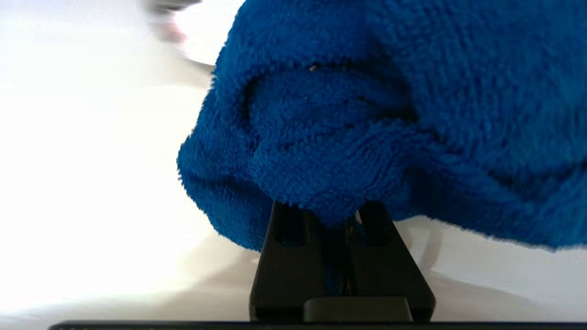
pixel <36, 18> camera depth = 18.1 cm
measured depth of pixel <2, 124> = 19.1 cm
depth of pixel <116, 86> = 18.2 cm
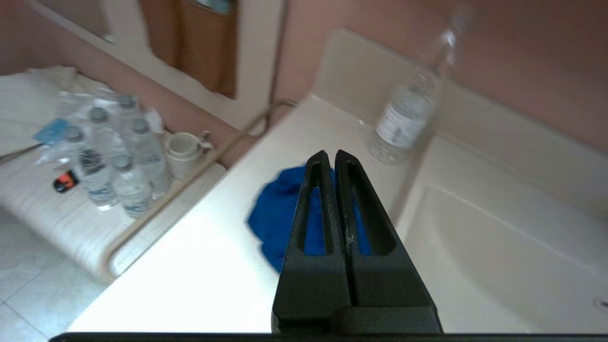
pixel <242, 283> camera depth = 34.7 cm
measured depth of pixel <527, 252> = 41.8 cm
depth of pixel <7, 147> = 83.4 cm
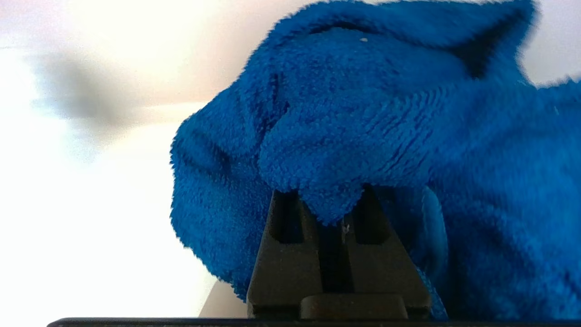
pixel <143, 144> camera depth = 20.8 cm
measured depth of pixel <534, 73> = 19.2 cm
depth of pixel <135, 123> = 20.6 cm
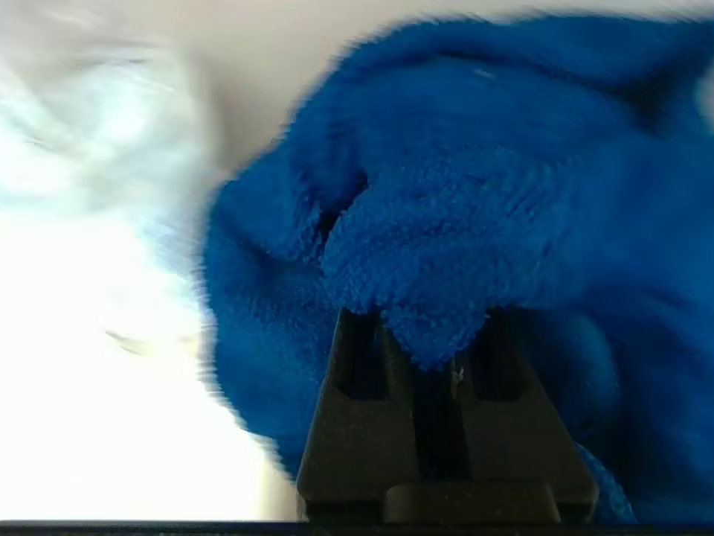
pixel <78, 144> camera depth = 17.3 cm
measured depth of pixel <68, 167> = 17.4 cm
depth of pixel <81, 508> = 19.5 cm
